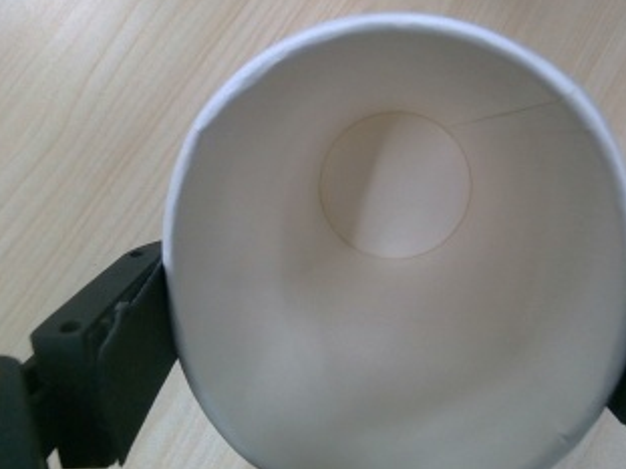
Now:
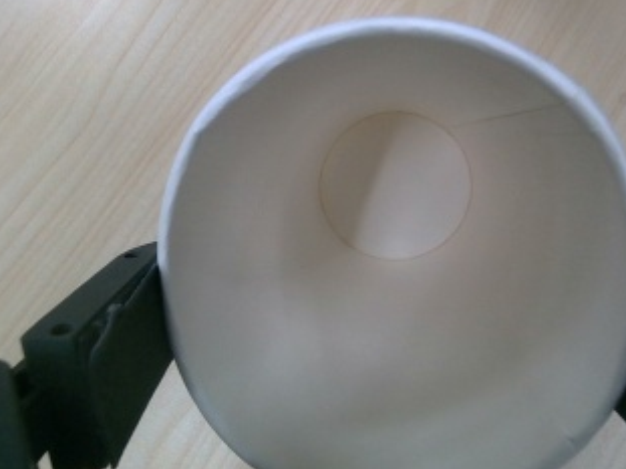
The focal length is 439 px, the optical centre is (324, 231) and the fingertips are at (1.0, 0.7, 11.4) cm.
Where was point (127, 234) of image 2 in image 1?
[101, 241]
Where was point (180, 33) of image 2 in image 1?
[148, 44]
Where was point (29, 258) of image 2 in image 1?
[4, 269]
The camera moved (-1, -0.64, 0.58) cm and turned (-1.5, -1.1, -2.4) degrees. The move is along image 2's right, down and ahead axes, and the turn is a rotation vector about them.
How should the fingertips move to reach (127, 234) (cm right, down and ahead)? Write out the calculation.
Match in image 1: (101, 241)
Lens distortion: small
With the camera's turn undone = (101, 241) rotated by (1.5, 1.1, 2.4) degrees = (112, 220)
Shift in x = 112 - 127 = -15 px
Pixels from centre = 112 - 324 = -212 px
Depth = (focal length * move right - pixels from centre * move ahead) / shift = (439 * (-1) - (-212) * 0.58) / (-15) = (-439 - (-122.96)) / (-15) = -316.04 / (-15) = 21.1 cm
Right of the camera = (x - centre x) * depth / focal length = (127 - 324) * 21.1 / 439 = -9.5 cm
Down from the camera = (y - centre y) * depth / focal length = (234 - 231) * 21.1 / 439 = 0.1 cm
From the fingertips = (right, down, depth) - fingertips = (-9.5, 0.1, 21.1) - (1.0, 0.7, 11.4) = (-10.5, -0.6, 9.7) cm
Is that point where the fingertips would close? no
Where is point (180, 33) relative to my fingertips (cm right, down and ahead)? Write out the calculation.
Match in image 1: (148, 44)
Lens distortion: small
With the camera's turn undone = (148, 44) rotated by (1.5, 1.1, 2.4) degrees = (164, 25)
Shift in x = 164 - 180 = -16 px
Pixels from centre = 164 - 324 = -160 px
Depth = (focal length * move right - pixels from centre * move ahead) / shift = (439 * (-1) - (-160) * 0.58) / (-16) = (-439 - (-92.8)) / (-16) = -346.2 / (-16) = 21.6 cm
Right of the camera: about -7.2 cm
Down from the camera: about -9.9 cm
From the fingertips = (right, down, depth) - fingertips = (-7.2, -9.9, 21.6) - (1.0, 0.7, 11.4) = (-8.2, -10.6, 10.2) cm
Is that point where the fingertips would close? no
